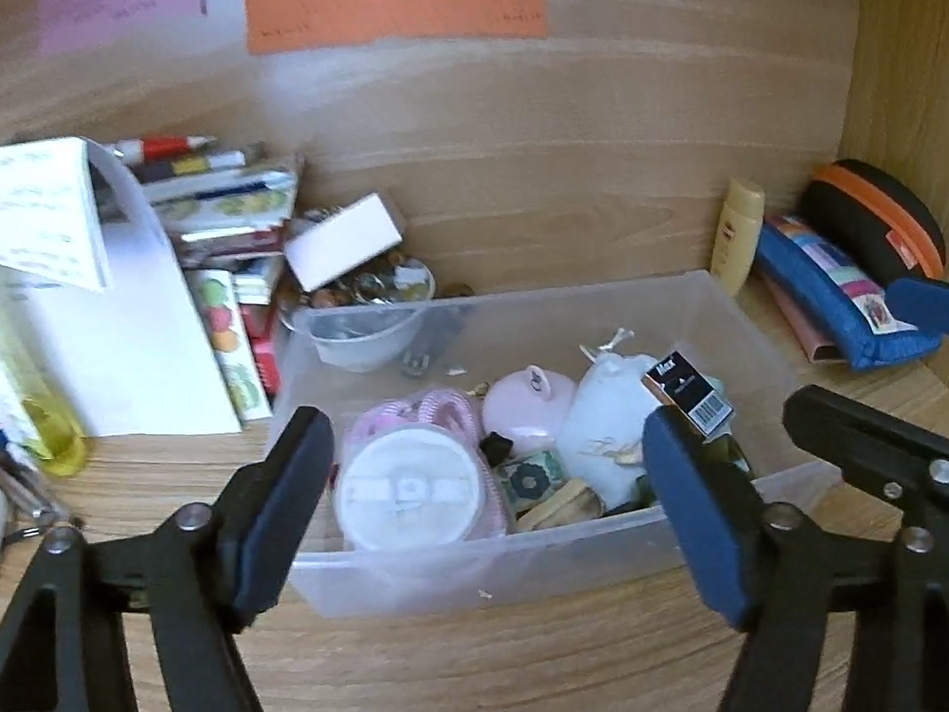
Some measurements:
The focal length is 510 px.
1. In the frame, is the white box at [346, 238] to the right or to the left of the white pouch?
left
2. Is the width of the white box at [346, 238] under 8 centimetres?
yes
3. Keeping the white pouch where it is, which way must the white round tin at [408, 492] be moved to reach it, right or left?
right
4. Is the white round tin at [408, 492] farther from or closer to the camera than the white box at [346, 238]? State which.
closer
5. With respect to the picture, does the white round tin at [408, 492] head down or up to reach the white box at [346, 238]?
up
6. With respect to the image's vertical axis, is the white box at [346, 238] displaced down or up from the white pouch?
up
